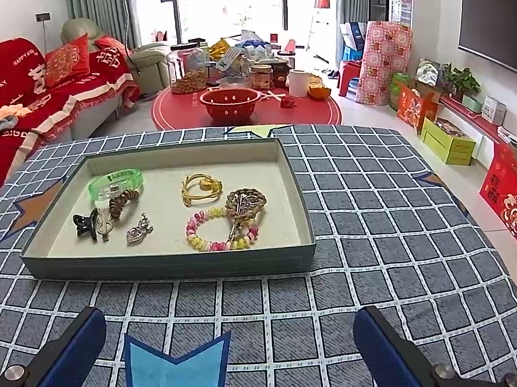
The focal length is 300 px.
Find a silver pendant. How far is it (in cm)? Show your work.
Location: (140, 230)
Opposite edges: (128, 244), (149, 220)
Size in pixels = sqrt((149 - 128)^2 + (244 - 220)^2) = 32 px
True size: about 3.4 cm
Distance = focal length * true size / size in pixels = 300 * 3.4 / 32 = 31.9 cm
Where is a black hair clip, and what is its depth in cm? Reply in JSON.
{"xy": [86, 225], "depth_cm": 30.4}
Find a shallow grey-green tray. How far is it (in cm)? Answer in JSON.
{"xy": [170, 265], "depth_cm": 24.8}
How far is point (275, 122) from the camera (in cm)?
82.2
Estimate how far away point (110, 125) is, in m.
2.095
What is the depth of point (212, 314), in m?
0.232
